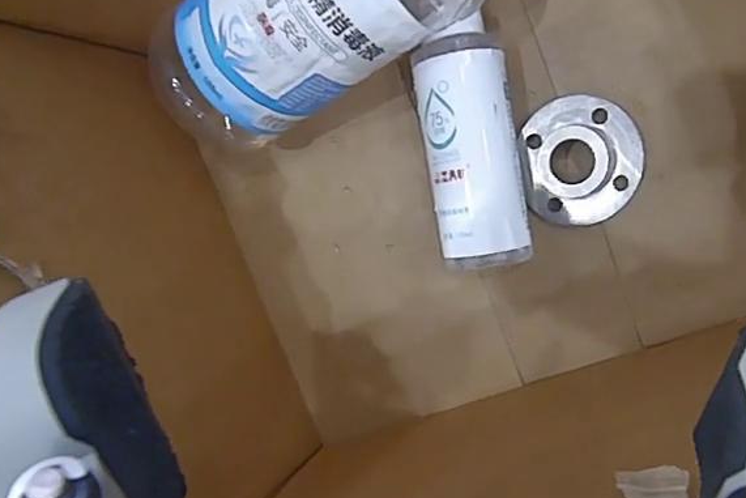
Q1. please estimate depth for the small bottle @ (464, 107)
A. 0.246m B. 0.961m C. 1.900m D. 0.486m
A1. A.

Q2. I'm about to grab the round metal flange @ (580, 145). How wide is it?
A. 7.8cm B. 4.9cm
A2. B.

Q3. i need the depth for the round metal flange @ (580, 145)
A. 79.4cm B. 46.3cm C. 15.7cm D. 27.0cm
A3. D.

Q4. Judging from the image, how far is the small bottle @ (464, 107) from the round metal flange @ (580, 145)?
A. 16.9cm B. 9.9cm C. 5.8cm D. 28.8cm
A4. C.

